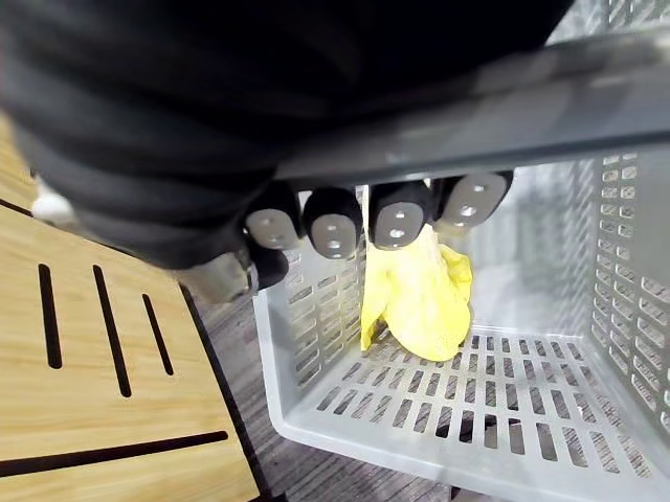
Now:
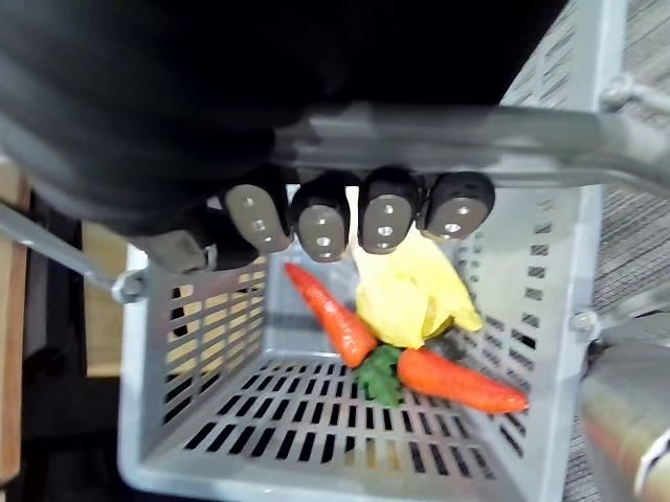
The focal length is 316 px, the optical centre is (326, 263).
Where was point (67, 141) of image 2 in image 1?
on the gripper
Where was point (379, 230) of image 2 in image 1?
moved
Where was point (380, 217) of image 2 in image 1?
moved
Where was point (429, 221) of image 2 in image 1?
on the gripper
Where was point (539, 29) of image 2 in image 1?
on the gripper
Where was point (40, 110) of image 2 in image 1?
on the gripper
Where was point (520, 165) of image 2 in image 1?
moved
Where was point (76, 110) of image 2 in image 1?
on the gripper
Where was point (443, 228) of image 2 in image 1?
on the gripper
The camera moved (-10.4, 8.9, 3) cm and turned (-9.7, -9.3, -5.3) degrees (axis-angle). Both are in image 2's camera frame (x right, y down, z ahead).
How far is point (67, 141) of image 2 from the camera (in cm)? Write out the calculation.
In image 1: it moves with the camera, so can't triangulate
Estimated depth ≈ 4.8 cm
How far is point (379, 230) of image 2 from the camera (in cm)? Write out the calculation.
In image 1: it moved, so can't triangulate
Estimated depth ≈ 9.2 cm
